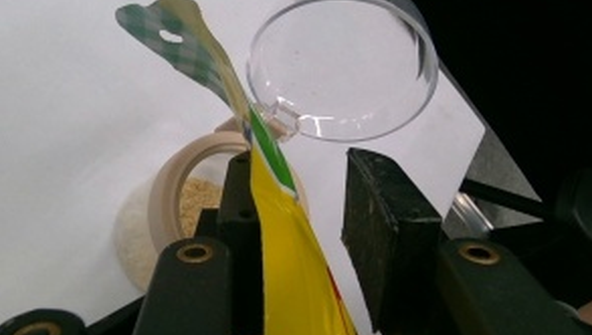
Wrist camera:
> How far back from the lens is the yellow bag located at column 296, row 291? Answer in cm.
Its depth is about 7.7 cm.
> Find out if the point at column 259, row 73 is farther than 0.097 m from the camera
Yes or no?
Yes.
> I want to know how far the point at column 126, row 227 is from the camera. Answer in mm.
The camera is 261 mm from the point at column 126, row 227.
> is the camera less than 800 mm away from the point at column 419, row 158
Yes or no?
Yes.
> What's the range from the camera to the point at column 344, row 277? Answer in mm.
343 mm or so.
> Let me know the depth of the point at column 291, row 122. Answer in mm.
The point at column 291, row 122 sits about 218 mm away.
